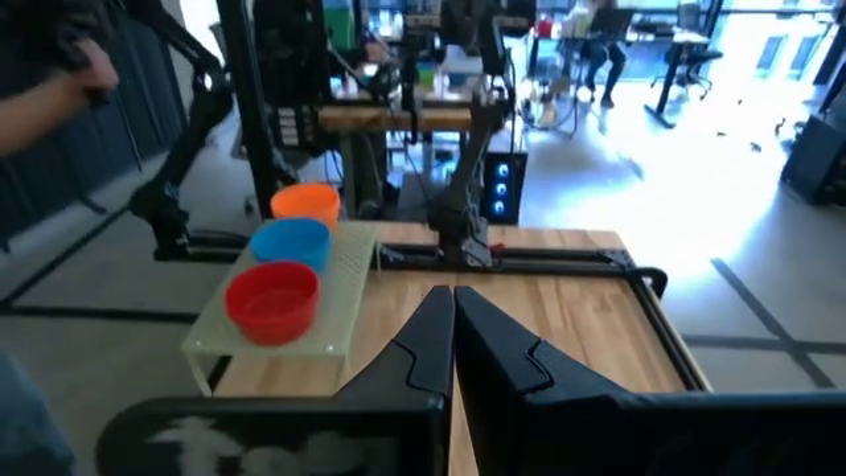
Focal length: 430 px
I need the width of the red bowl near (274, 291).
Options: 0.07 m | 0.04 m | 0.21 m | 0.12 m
0.12 m
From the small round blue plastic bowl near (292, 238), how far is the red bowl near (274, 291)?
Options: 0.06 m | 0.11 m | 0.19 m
0.11 m
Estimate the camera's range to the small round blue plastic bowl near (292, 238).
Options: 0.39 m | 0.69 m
0.69 m
